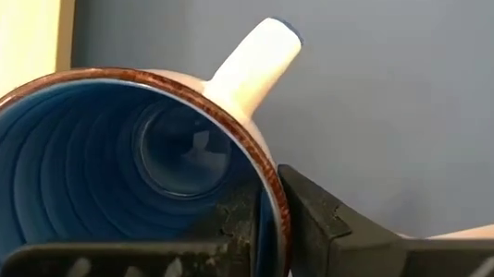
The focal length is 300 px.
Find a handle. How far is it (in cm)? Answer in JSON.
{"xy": [245, 77], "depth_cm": 9.2}
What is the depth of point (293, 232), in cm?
7.9
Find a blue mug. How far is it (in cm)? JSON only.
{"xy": [107, 150], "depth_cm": 12.3}
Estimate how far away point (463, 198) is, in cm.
17.7
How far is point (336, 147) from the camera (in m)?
0.182
